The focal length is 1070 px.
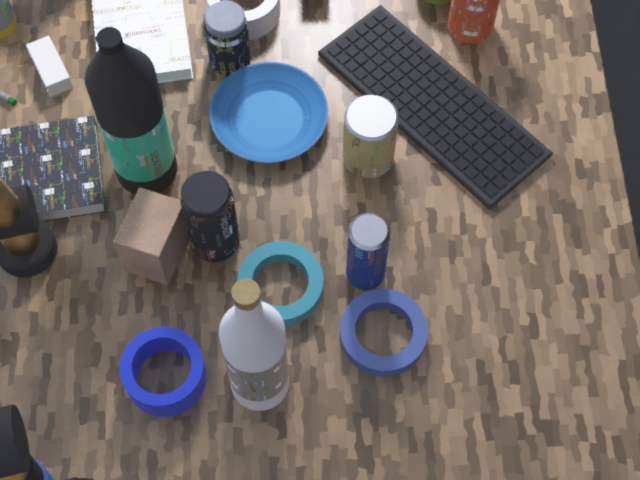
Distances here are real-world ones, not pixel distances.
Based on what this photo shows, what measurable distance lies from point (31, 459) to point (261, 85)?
73.1 centimetres

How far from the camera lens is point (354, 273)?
55.75 inches

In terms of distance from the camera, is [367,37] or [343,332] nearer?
[343,332]

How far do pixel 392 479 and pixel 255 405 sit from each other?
196 millimetres

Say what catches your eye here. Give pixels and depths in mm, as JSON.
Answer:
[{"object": "bottle", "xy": [131, 114], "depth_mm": 1334}, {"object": "keyboard", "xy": [437, 106], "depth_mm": 1567}]

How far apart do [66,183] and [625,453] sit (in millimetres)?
831

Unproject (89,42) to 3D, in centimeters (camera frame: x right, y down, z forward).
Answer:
(-35.2, -30.1, 163.7)

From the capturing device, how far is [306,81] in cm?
158.2

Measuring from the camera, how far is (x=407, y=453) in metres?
1.359

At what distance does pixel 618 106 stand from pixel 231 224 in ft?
4.865

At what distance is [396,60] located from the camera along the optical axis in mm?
1602

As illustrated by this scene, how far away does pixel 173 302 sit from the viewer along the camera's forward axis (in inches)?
57.06

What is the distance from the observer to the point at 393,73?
5.223ft

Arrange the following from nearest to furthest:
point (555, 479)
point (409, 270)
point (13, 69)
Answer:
point (555, 479) < point (409, 270) < point (13, 69)

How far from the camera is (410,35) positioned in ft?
5.322

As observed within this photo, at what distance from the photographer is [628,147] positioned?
8.330 feet

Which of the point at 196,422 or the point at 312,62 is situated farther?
the point at 312,62

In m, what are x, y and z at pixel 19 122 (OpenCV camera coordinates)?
(-0.441, -0.172, 1.574)
